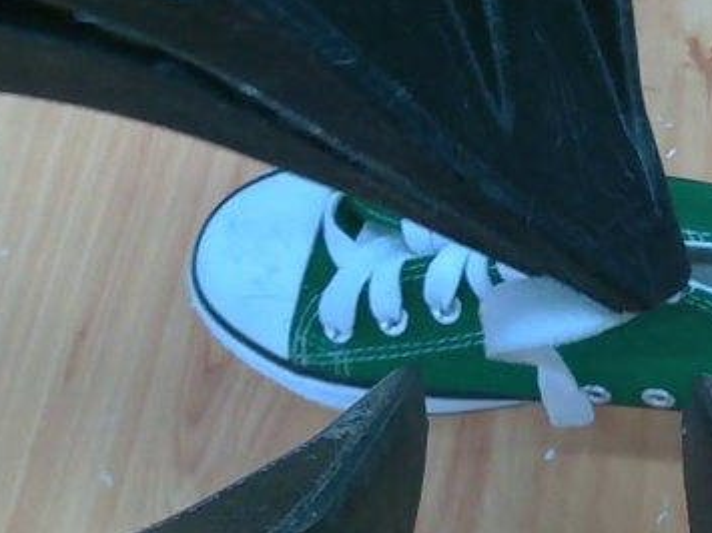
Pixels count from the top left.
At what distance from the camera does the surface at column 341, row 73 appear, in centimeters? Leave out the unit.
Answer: 9.1
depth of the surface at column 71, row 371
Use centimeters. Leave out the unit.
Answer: 37.9
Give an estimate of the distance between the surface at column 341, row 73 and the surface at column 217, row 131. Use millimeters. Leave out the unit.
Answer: 24
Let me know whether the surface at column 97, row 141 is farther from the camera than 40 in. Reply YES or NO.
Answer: NO
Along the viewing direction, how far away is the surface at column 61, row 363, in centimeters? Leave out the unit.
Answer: 38.3
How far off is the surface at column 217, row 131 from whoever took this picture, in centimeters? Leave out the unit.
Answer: 11.0
